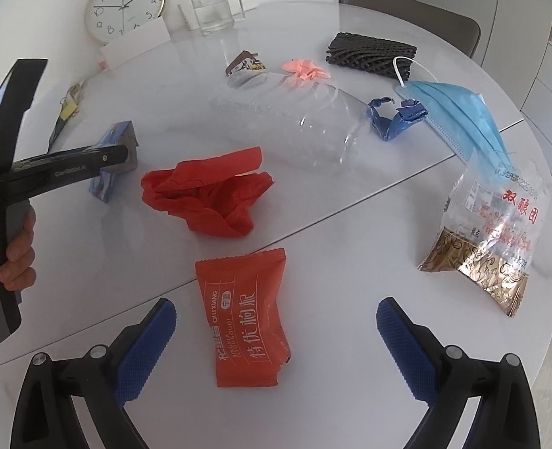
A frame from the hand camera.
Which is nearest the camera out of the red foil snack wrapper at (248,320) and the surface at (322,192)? The red foil snack wrapper at (248,320) is closer to the camera.
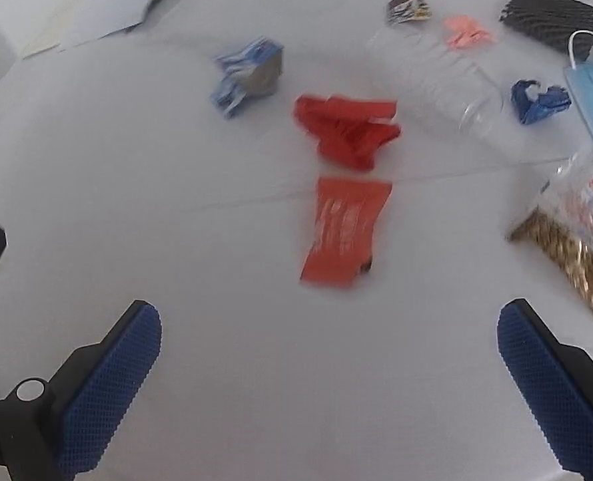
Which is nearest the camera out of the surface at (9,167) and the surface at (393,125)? The surface at (393,125) is closer to the camera.
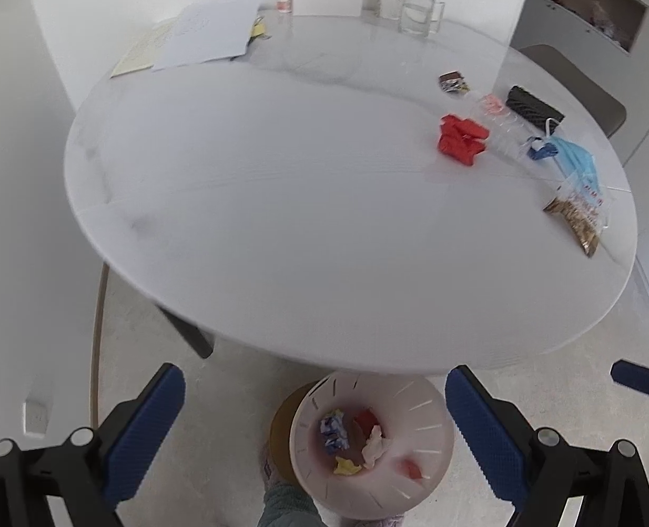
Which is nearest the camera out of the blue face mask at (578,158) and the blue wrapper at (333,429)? The blue face mask is closer to the camera.
